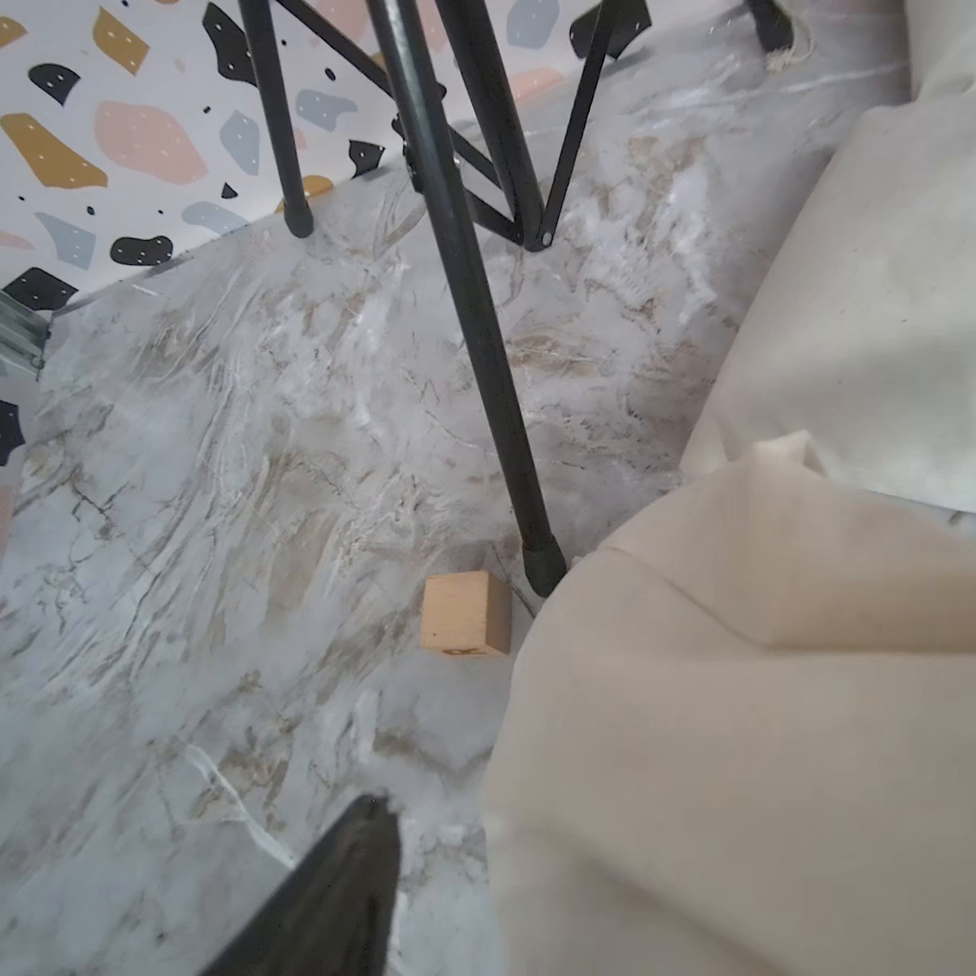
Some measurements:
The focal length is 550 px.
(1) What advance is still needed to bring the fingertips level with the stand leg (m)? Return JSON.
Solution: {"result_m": 0.119}
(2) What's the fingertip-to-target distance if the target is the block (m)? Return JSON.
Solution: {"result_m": 0.140}
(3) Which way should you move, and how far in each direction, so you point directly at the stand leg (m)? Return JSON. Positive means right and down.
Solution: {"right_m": -0.028, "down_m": -0.066}
